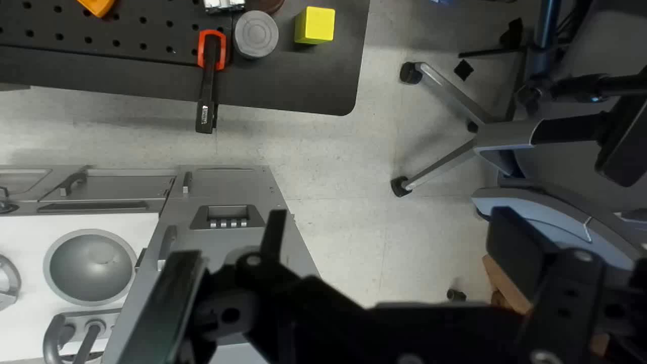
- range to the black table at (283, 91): 17.3 inches
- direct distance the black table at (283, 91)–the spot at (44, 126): 36.1 inches
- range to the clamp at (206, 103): 15.2 inches
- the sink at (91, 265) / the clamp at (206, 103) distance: 22.1 inches
